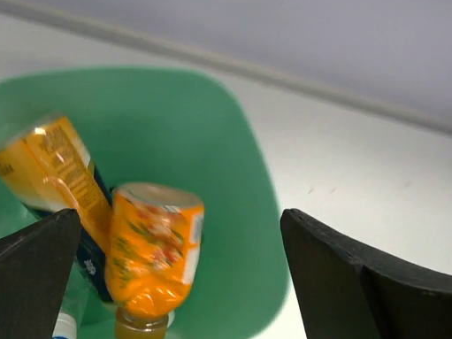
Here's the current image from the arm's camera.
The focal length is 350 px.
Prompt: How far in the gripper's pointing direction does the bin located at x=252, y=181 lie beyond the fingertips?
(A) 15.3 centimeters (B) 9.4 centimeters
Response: (B)

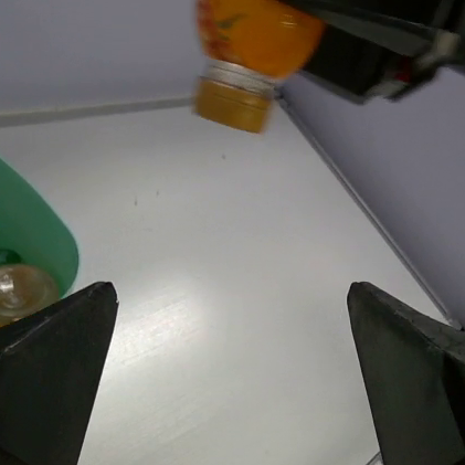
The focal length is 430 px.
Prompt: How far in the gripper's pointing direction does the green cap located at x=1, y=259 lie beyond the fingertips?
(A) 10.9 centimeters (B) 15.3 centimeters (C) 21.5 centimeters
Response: (B)

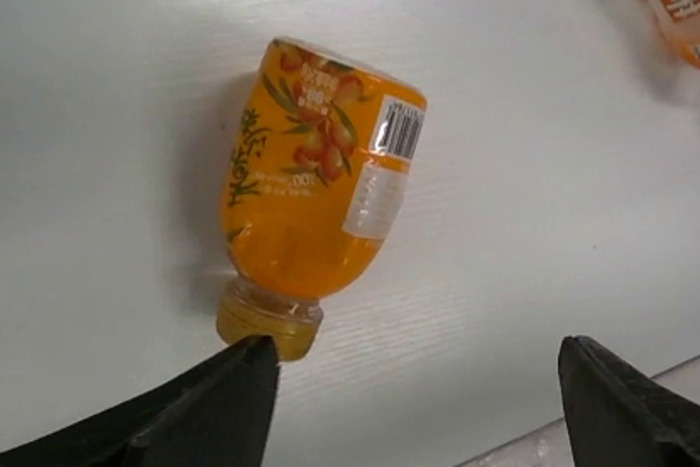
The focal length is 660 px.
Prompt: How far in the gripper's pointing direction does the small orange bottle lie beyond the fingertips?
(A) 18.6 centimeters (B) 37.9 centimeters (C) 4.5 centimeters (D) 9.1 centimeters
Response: (D)

